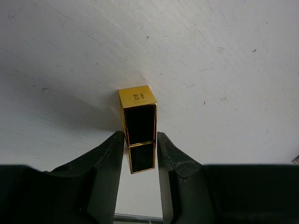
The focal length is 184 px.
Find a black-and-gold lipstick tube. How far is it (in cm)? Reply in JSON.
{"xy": [138, 117], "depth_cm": 12.4}
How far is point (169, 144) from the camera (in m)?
0.11
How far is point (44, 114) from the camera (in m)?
0.13
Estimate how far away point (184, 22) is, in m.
0.11
